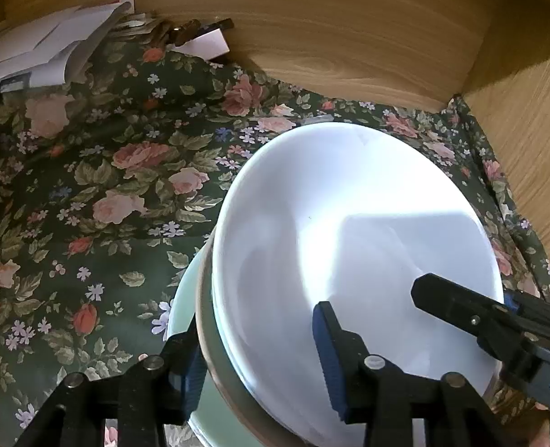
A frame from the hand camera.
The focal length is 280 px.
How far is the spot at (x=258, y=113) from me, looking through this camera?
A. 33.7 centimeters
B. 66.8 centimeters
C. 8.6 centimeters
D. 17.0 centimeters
A.

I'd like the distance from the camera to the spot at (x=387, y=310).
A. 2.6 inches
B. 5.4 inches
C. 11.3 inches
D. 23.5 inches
B.

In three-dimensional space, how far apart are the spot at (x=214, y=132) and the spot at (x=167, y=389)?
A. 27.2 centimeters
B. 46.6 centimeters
A.

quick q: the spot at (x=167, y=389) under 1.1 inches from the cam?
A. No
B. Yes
A.

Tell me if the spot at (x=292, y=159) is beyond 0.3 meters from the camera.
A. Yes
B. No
B.

